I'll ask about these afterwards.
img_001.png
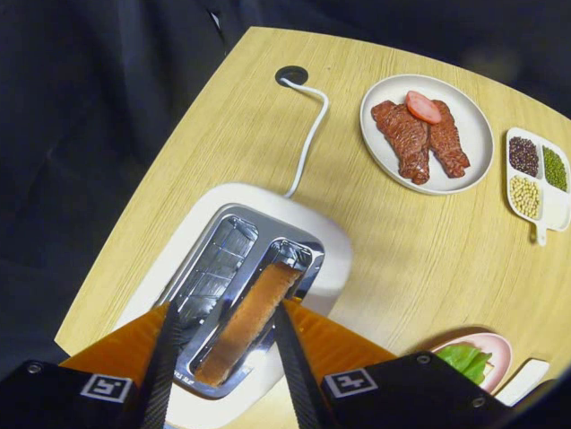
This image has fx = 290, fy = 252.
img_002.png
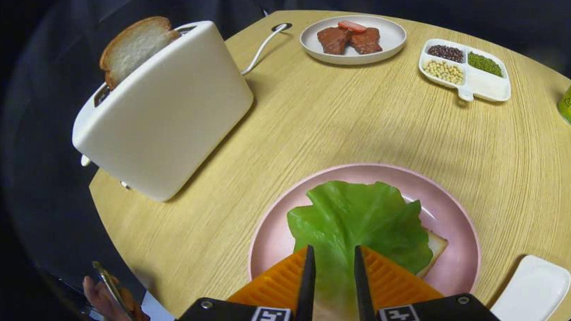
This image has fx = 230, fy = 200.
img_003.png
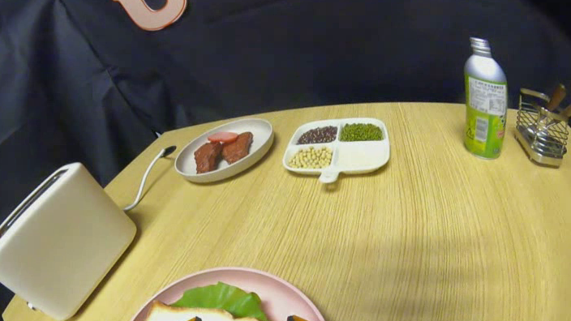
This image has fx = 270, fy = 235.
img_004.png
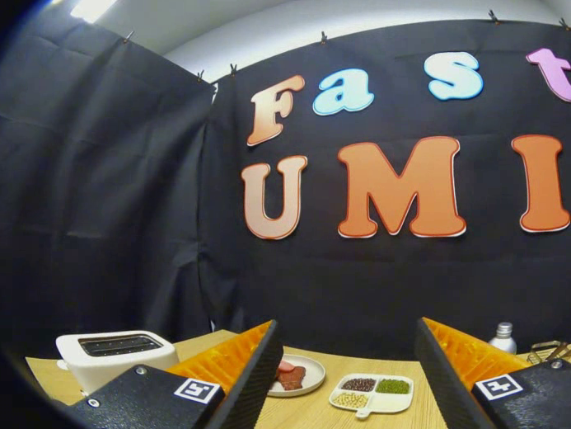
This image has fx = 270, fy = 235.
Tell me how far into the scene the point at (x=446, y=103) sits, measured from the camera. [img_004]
The camera is 62.2 cm from the point at (x=446, y=103).
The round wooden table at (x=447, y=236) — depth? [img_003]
The depth is 23.1 cm.
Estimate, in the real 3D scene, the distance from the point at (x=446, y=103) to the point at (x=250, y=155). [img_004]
About 78.1 cm.
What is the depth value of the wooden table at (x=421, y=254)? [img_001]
The camera is 34.4 cm from the wooden table at (x=421, y=254).
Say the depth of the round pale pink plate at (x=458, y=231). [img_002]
15.4 cm or so.
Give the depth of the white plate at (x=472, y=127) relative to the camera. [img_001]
I'd say 37.4 cm.
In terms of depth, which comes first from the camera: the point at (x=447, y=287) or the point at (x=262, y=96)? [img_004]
The point at (x=447, y=287), I think.
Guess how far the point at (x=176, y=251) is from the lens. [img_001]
The point at (x=176, y=251) sits about 20.8 cm away.
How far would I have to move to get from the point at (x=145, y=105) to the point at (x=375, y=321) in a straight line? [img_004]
My estimate is 145.2 cm.
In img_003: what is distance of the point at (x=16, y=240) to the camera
Close to 17.6 cm.
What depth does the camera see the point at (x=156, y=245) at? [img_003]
33.7 cm from the camera.
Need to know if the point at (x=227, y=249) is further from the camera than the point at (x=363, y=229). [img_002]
yes
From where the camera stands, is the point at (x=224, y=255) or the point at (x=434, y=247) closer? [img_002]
Looks like the point at (x=434, y=247).
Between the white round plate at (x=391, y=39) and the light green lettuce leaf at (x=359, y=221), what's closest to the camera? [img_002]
Going with the light green lettuce leaf.
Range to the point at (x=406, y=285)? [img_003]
19.8 cm from the camera.
